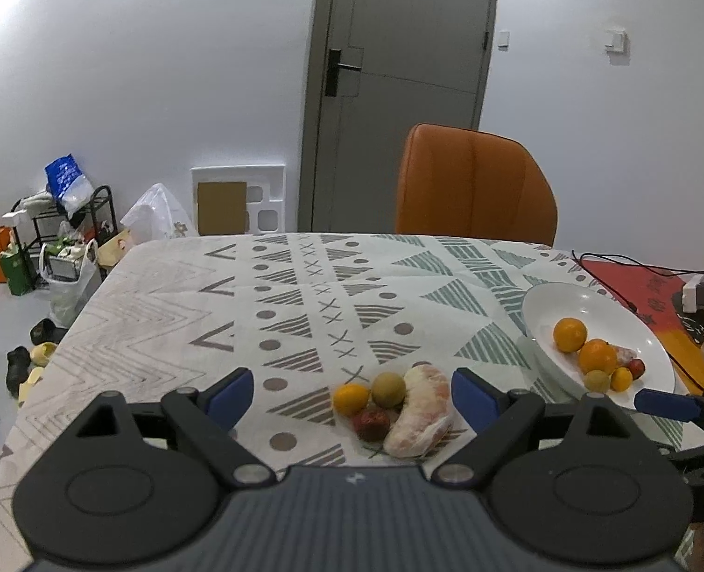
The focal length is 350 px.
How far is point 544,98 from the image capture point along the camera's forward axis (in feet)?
3.593

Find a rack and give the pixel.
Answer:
(36,229)

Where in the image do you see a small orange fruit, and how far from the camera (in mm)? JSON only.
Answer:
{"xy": [351, 398], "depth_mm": 235}

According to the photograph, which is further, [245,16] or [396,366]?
[245,16]

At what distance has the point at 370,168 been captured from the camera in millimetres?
1642

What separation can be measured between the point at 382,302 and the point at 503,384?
144 millimetres

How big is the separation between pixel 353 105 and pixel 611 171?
113.7cm

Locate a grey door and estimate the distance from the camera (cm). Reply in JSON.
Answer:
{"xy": [400, 95], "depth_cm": 146.7}

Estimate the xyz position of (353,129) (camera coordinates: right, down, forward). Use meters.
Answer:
(0.005, -0.739, 1.526)

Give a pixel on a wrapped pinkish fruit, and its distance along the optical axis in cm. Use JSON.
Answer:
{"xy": [421, 417], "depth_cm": 23.1}

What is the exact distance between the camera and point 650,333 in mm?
301

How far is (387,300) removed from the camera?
1.154 feet

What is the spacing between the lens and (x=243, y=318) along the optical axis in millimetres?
320

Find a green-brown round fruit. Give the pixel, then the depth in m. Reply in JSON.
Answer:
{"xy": [389, 389], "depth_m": 0.245}

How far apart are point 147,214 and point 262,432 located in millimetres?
1451

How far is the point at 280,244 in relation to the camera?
1.488ft

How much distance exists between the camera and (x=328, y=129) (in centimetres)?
150.7

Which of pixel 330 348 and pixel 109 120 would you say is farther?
pixel 109 120

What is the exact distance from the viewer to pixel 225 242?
1.475ft

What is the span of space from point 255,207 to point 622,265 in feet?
4.952

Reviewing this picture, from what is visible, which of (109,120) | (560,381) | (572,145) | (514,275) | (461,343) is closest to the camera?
(560,381)

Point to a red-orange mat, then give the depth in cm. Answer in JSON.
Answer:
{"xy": [637, 286], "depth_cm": 50.6}

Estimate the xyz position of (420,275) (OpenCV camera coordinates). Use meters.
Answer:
(0.084, -0.013, 0.420)
